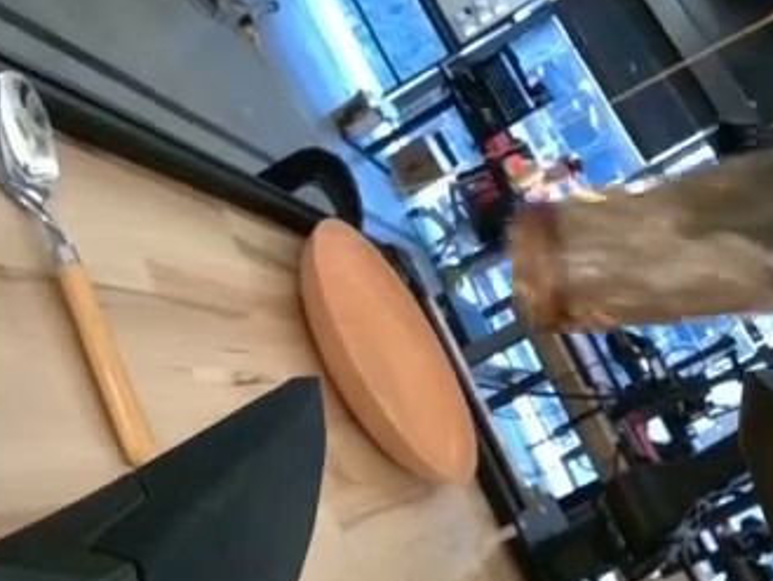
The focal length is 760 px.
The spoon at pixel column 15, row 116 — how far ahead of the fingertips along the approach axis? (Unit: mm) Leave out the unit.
251
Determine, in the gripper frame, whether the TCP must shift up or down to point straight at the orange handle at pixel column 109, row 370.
down
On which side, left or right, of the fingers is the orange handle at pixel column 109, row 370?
left
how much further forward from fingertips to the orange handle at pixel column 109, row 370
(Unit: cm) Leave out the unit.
20.2
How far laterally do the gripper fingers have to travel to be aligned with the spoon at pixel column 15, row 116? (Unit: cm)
left by 21.5
